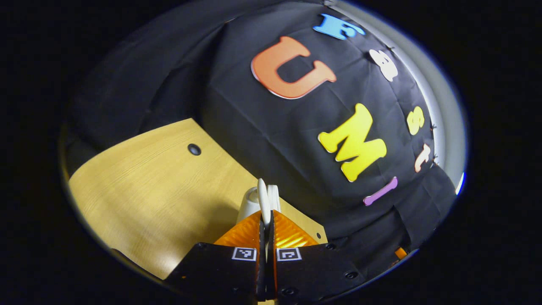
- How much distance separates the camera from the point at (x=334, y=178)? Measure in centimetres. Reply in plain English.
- The estimated depth of the point at (x=334, y=178) from the camera is 57.7 cm.
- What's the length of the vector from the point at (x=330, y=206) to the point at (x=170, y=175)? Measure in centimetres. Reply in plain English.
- The point at (x=170, y=175) lies at a distance from the point at (x=330, y=206) of about 77.6 cm.
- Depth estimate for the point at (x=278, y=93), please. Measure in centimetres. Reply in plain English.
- Measured from the camera, the point at (x=278, y=93) is 44.5 cm away.
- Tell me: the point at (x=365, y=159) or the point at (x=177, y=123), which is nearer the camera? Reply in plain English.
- Comparing the point at (x=365, y=159) and the point at (x=177, y=123), the smaller distance from the camera belongs to the point at (x=177, y=123).
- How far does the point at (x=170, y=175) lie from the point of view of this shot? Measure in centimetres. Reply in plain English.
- The point at (x=170, y=175) has a depth from the camera of 28.3 cm.
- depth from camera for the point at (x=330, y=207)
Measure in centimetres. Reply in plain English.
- The distance between the camera and the point at (x=330, y=207) comes out to 67.0 cm.
